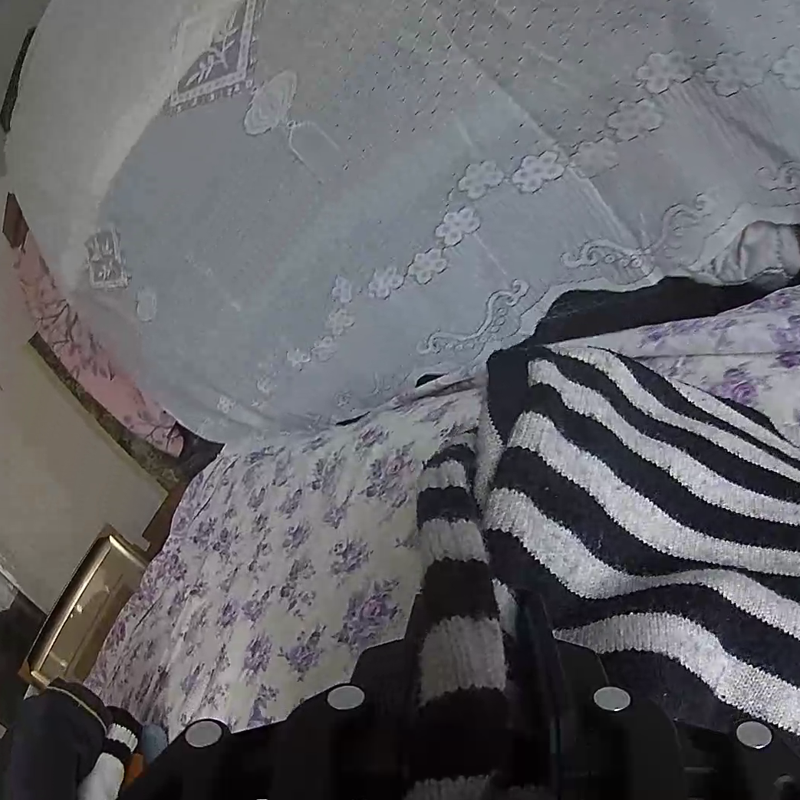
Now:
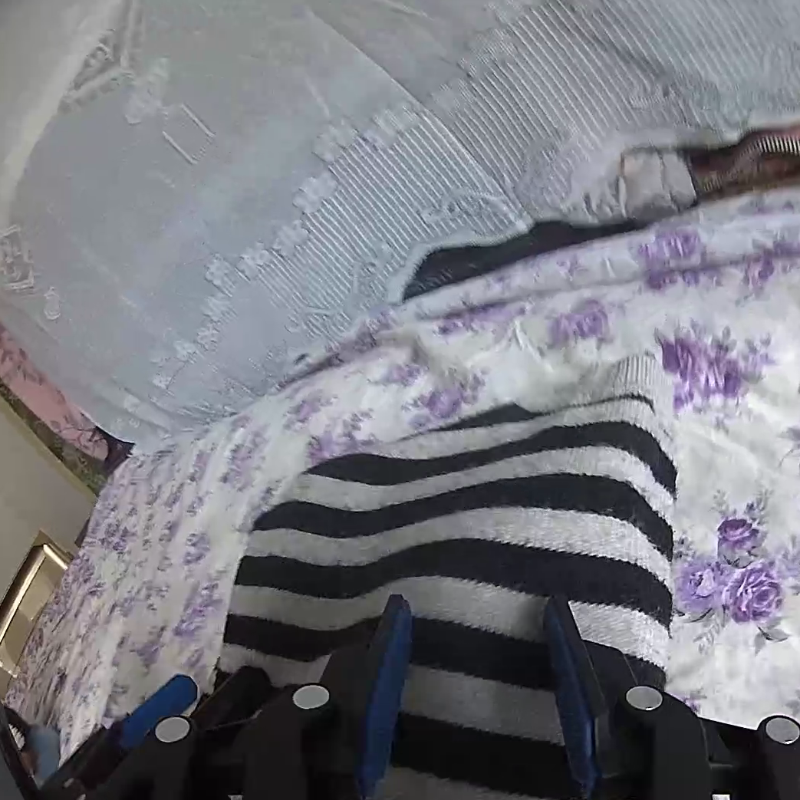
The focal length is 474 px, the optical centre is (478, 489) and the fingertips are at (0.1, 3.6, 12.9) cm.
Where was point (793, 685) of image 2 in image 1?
out of view
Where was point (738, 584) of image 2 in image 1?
out of view
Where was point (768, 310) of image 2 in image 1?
out of view
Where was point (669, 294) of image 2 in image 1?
[799, 374]
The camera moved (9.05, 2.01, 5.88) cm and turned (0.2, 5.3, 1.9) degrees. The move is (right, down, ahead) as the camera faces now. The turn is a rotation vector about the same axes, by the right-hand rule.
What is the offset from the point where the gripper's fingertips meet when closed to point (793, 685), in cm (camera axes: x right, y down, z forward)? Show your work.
Match in image 1: out of view, so can't triangulate
Depth: about 11.1 cm
Right of the camera: about 9.5 cm
Down from the camera: about 5.9 cm
From the fingertips = (right, down, depth) - fingertips = (9.5, 5.9, 11.1) - (0.1, 3.6, 12.9) = (9.4, 2.3, -1.8) cm
Between the fingers? no
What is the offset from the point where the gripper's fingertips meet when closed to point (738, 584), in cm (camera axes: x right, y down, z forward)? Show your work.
Match in image 1: out of view, so can't triangulate
Depth: about 14.2 cm
Right of the camera: about 8.8 cm
Down from the camera: about 3.2 cm
From the fingertips = (right, down, depth) - fingertips = (8.8, 3.2, 14.2) - (0.1, 3.6, 12.9) = (8.7, -0.4, 1.3) cm
Between the fingers? no
